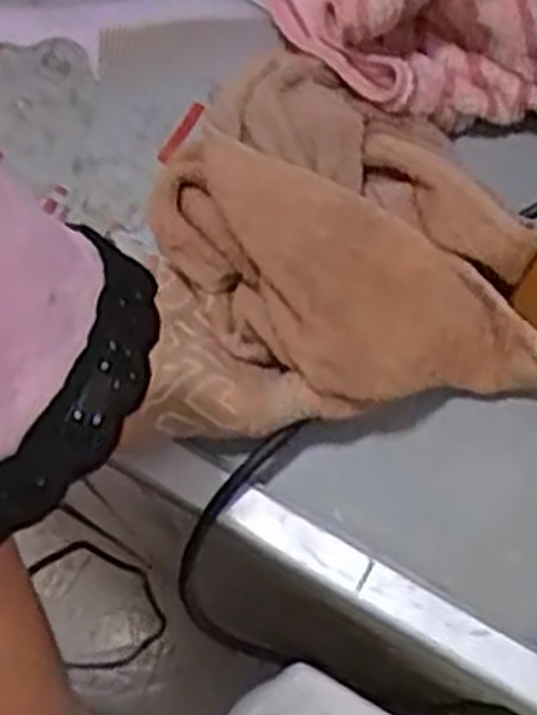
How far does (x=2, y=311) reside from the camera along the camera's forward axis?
31.6 cm

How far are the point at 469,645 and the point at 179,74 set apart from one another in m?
0.34

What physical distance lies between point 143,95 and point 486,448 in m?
0.27

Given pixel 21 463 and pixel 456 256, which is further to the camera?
pixel 456 256

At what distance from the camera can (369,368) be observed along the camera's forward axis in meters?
0.51

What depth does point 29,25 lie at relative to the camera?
23.82 inches

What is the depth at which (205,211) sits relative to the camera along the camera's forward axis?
20.64 inches

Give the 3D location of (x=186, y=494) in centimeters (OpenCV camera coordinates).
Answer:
(-4.0, 6.7, 52.7)

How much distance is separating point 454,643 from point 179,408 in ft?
0.56

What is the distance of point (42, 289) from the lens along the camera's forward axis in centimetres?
32.8

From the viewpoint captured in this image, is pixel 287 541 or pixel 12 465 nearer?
pixel 12 465

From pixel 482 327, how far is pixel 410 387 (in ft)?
0.15

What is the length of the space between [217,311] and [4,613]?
0.666 feet

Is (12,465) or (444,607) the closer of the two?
(12,465)

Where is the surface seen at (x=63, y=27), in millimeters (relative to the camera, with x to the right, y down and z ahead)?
(-114, -184, 602)

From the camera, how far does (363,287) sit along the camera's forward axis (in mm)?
508

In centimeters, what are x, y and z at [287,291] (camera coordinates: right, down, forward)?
(0.9, -3.1, 50.1)

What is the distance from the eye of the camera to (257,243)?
1.646ft

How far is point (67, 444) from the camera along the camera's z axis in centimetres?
33.4

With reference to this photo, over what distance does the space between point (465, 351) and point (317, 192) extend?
106mm

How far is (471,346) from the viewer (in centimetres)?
52.3
